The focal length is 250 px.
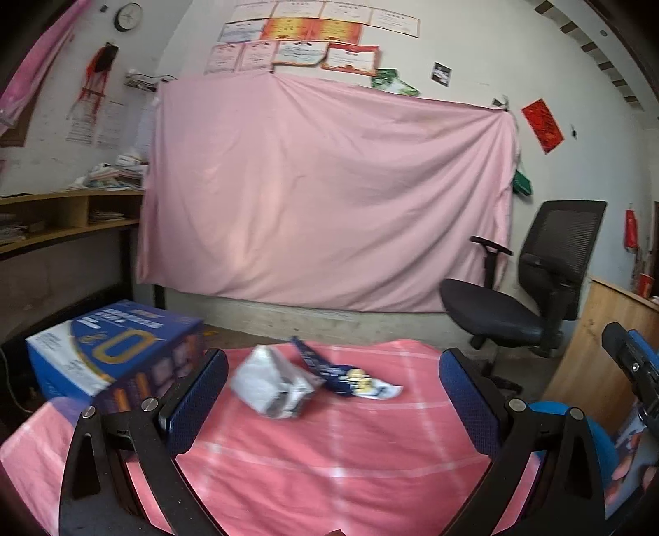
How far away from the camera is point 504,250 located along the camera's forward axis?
0.938 meters

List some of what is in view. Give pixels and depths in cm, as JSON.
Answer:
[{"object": "dark blue snack packet", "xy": [342, 375], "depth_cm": 28.1}, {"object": "pink checked cloth", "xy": [330, 466], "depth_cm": 16.9}]

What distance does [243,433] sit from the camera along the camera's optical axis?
188mm

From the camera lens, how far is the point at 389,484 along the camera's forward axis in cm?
15.2

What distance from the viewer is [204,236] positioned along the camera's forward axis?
108.8 cm

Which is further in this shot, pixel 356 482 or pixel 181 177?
pixel 181 177

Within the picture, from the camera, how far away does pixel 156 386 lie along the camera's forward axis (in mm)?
173

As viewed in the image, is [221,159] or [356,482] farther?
[221,159]

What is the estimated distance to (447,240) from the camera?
110.3 cm

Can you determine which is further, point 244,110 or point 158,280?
point 158,280

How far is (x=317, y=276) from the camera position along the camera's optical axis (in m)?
1.165

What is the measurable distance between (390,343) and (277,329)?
0.981 metres

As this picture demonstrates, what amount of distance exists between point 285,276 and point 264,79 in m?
1.001

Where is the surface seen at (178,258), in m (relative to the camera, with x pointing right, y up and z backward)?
(-0.757, 0.101, -1.093)

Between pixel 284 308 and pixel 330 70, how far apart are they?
1.239m

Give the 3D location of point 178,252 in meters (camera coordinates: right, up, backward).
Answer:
(-0.749, 0.130, -1.083)

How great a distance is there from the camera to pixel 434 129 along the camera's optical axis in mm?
986

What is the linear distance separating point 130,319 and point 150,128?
137.4 cm
